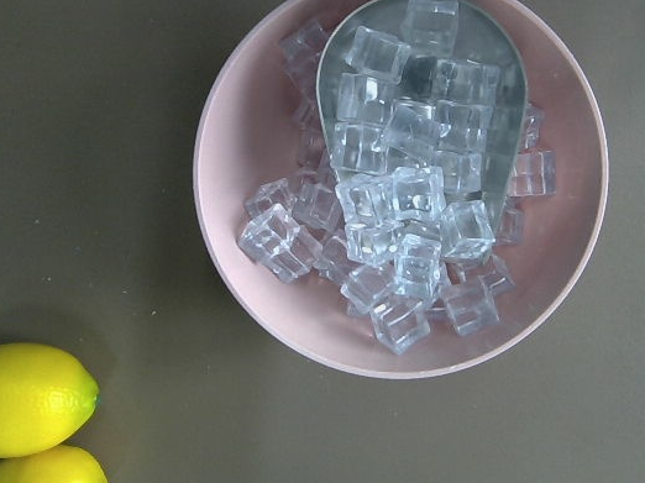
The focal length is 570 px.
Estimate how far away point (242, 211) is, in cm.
32.2
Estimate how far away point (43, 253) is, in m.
0.385
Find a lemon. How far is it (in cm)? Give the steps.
Pixel: (30, 393)
Edge pixels: (30, 344), (30, 452)
Size in the image = 452 − 344 = 108 px
Physical size ≈ 6.4 cm
Distance = focal length × physical size ÷ size in the image = 570 × 6.4 ÷ 108 = 33.8 cm
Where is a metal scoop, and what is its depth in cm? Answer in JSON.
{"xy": [483, 43], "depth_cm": 26.8}
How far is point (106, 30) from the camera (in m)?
0.366
